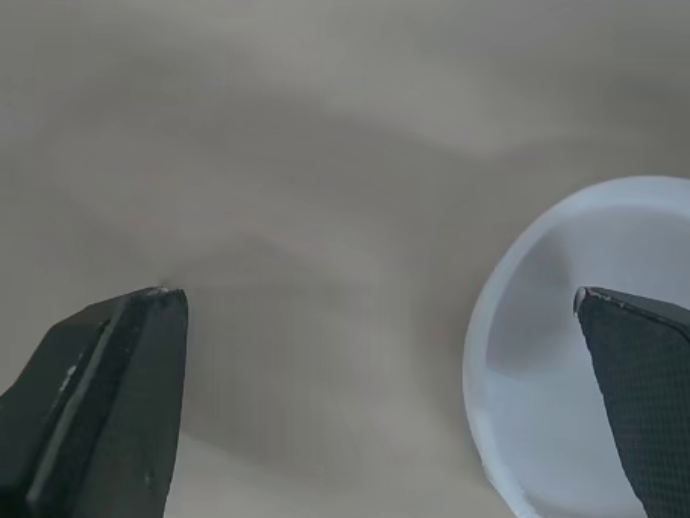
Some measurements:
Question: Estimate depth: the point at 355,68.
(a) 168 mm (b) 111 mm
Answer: (b)

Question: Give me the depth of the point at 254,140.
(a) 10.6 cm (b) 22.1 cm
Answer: (a)

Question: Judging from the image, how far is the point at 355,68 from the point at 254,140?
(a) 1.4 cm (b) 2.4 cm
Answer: (b)

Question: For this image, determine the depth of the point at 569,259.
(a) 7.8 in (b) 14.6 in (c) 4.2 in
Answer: (c)

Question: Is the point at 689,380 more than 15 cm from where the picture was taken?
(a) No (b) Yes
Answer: (a)

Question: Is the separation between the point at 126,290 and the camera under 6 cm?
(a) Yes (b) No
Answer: (b)

